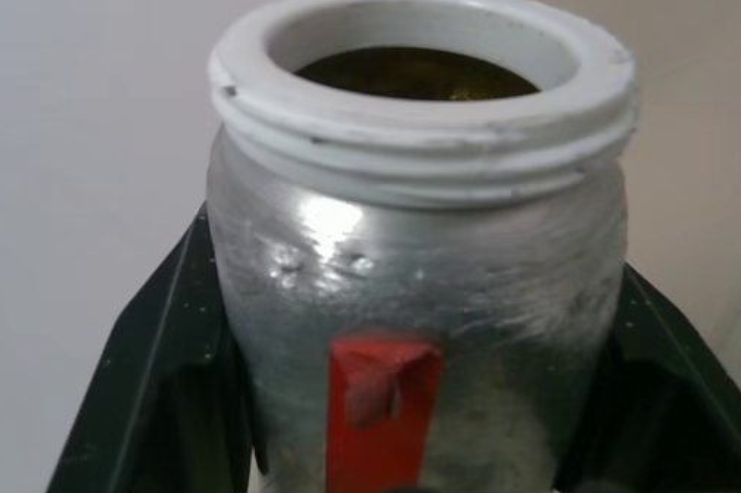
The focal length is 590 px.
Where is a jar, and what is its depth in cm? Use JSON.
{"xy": [455, 222], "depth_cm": 5.4}
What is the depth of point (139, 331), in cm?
6.2
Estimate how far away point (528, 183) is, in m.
0.053
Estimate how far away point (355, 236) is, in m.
0.054
